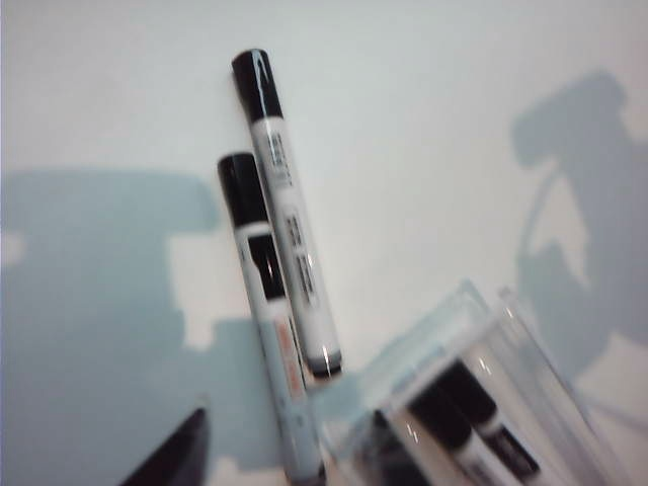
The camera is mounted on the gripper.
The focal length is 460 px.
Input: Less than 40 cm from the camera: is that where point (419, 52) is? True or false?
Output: True.
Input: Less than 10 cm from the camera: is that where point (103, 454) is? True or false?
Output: False.
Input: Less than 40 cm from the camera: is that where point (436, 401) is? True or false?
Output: True.
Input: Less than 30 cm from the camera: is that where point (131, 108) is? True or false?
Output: True.
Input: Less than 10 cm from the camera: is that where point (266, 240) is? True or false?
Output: False.
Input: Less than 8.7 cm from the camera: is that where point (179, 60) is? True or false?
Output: False.
